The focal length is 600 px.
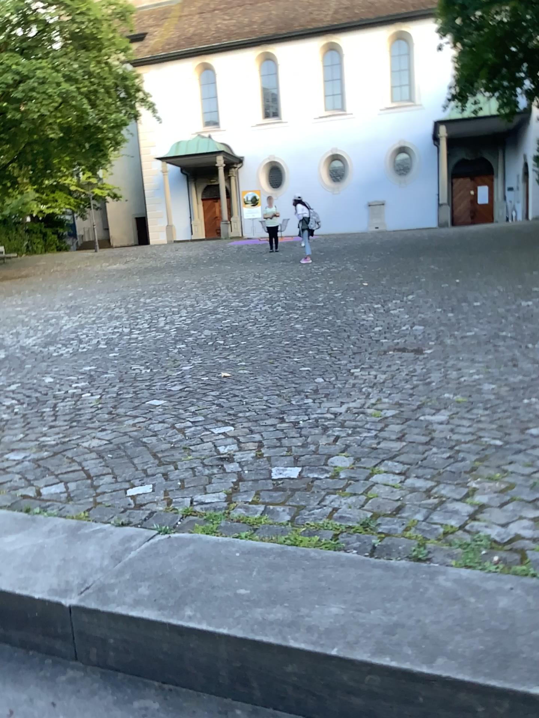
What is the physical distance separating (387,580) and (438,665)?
0.89 feet

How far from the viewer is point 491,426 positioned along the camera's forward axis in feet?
7.54

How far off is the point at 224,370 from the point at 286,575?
2671 mm

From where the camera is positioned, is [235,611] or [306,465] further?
[306,465]

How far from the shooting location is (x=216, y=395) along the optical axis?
3.26 metres

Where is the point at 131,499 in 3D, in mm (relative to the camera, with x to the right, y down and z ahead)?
(-426, 464, 1862)

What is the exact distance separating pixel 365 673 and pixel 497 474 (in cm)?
95

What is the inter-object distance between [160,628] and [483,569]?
0.68m

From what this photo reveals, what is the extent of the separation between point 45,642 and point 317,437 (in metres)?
1.29

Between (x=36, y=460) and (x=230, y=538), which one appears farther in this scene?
(x=36, y=460)

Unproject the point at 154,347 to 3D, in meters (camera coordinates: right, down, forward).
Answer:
(-0.94, -0.03, 4.91)

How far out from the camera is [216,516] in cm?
168

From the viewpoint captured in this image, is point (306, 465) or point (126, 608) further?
point (306, 465)

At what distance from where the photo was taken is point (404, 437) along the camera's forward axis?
2.28m

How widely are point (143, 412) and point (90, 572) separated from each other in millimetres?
1625

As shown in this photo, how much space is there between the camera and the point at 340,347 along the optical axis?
4.42 m

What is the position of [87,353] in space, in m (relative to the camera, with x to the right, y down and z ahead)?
(-1.49, 0.02, 4.88)

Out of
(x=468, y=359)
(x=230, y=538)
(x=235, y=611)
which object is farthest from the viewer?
(x=468, y=359)

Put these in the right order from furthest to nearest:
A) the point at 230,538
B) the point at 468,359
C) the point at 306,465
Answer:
the point at 468,359 → the point at 306,465 → the point at 230,538

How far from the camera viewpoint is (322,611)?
1165 millimetres

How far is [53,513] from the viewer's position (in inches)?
71.4

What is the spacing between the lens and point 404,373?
11.4 ft

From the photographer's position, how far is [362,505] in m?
1.67
